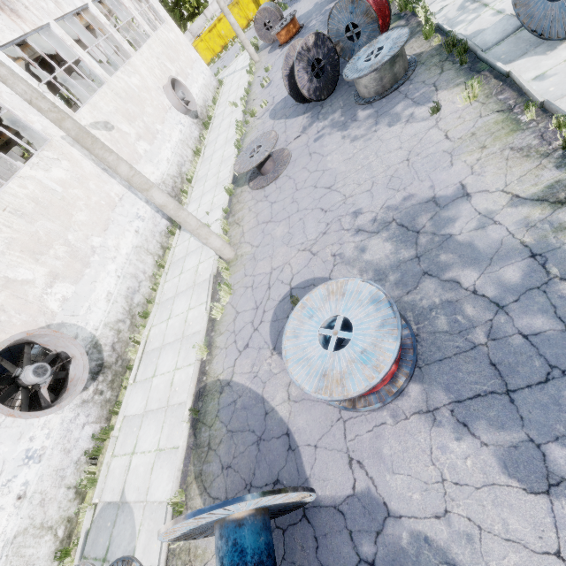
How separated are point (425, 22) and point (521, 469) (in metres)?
12.3

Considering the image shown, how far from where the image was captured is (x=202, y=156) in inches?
669

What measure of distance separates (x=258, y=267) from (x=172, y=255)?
5817 millimetres

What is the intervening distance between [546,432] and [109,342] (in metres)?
10.9

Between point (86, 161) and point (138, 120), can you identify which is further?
point (138, 120)

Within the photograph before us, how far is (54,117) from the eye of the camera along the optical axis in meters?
5.90

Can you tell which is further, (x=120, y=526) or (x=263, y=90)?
(x=263, y=90)

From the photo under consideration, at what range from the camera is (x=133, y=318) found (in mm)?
10508

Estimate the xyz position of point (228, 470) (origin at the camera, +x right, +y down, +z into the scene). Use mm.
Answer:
(-1055, 3645, 5488)

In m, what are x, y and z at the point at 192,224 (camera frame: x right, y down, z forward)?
(-2.64, -1.71, 8.23)

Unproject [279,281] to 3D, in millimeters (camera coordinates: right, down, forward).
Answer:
(-104, -35, 7402)

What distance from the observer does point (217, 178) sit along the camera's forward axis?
45.7ft

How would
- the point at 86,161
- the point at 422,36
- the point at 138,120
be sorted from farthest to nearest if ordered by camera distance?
the point at 138,120 → the point at 86,161 → the point at 422,36

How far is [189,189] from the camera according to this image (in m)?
15.1

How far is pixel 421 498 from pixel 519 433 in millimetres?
1462

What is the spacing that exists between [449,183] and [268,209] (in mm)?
5440

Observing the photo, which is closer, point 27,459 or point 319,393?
point 319,393

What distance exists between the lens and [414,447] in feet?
13.0

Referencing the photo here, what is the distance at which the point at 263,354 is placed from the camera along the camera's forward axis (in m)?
6.46

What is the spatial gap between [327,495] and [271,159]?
33.4 feet

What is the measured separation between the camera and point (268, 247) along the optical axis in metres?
8.46

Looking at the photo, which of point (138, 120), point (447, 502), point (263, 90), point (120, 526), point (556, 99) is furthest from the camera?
point (263, 90)

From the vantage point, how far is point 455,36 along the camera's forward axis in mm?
7809
